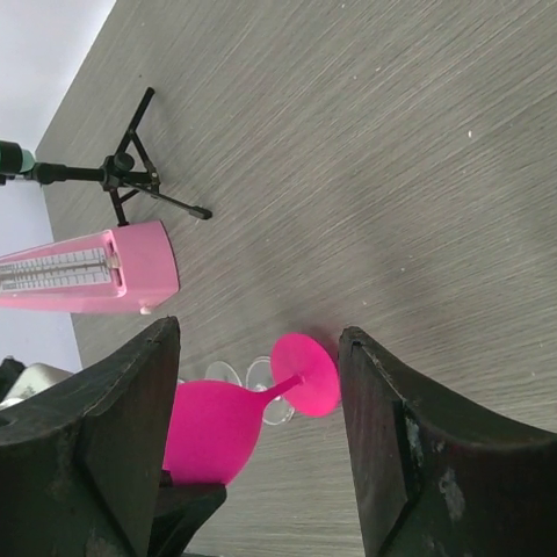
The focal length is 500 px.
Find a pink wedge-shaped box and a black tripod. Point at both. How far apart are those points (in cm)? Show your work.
Pink wedge-shaped box: at (108, 272), depth ≈ 56.1 cm
Black tripod: at (114, 174), depth ≈ 54.9 cm
Difference across the image ≈ 10.7 cm
Depth difference = 56.1 − 54.9 = 1.2 cm
Straight-line distance = √(difference across the image² + depth difference²) = √(10.7² + 1.2²) = 10.8 cm
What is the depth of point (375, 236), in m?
0.39
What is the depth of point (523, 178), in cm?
30.2
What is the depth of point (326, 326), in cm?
43.0
